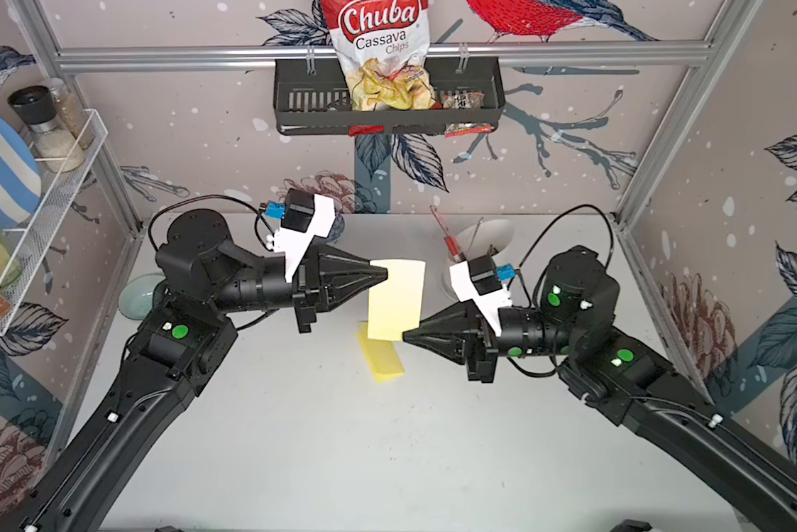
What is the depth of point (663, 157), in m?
1.116
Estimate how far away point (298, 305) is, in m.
0.520
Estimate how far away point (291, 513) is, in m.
0.846
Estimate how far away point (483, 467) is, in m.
0.886
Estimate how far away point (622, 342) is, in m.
0.562
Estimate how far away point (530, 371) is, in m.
0.650
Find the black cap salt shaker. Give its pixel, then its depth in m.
(60, 154), 0.847 m
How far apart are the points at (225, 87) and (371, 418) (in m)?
0.702
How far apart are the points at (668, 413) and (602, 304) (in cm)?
11.6
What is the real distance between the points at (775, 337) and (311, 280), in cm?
80.7
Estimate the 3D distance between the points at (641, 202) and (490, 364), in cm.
86.6
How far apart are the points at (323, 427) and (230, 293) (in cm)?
47.1
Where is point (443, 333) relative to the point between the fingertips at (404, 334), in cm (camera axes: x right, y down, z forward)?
4.2, -0.5, -3.0
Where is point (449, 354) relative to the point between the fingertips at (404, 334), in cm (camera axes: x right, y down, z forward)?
5.4, 2.3, -0.4
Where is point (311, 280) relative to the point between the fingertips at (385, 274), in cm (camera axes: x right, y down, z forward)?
-7.7, 0.5, -4.8
